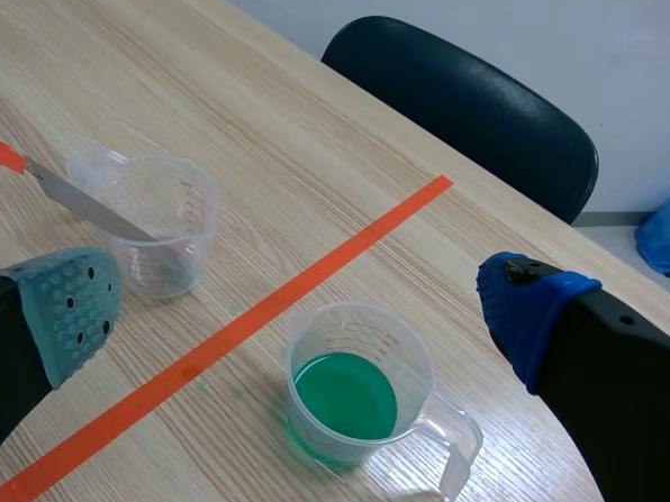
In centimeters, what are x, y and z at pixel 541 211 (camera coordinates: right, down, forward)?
(25.7, -4.9, 54.4)

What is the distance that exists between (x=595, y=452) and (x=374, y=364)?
249mm

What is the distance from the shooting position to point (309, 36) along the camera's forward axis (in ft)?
3.018

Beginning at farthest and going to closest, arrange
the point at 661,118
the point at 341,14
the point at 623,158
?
the point at 623,158 → the point at 661,118 → the point at 341,14

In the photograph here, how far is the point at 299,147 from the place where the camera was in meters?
0.530

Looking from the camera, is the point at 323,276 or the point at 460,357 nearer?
the point at 460,357

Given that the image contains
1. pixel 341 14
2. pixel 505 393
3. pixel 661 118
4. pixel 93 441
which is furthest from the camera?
pixel 661 118

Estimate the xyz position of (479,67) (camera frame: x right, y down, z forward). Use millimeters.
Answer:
(202, -256, 611)

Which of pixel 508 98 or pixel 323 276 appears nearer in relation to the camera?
pixel 323 276

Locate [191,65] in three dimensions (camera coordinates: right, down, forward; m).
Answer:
(-0.194, -0.252, 0.598)

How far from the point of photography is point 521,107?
583 mm

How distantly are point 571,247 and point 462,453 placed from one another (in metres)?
0.344

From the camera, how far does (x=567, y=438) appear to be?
1.172ft

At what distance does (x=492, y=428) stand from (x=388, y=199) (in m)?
0.261

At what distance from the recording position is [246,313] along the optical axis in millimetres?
371

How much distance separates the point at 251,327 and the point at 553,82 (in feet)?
3.661

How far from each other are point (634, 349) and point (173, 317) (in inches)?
13.45

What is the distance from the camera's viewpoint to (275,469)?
0.299 m

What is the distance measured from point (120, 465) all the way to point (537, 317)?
0.961 feet

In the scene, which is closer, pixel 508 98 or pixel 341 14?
pixel 508 98

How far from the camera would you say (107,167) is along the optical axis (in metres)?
0.342

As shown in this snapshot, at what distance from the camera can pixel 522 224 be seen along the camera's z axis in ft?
1.711

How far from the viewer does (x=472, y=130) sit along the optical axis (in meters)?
0.605
